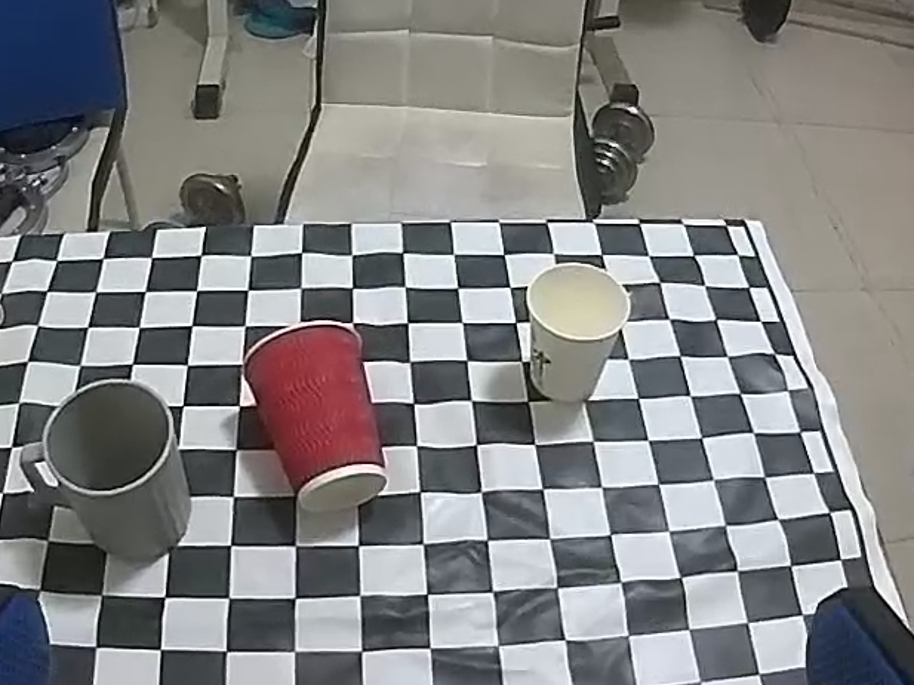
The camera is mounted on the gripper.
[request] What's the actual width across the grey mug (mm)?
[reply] approx. 114 millimeters
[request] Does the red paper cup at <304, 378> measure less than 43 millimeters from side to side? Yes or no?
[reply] no
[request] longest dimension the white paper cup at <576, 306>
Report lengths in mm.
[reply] approx. 106 millimeters
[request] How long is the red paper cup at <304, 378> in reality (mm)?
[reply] approx. 129 millimeters
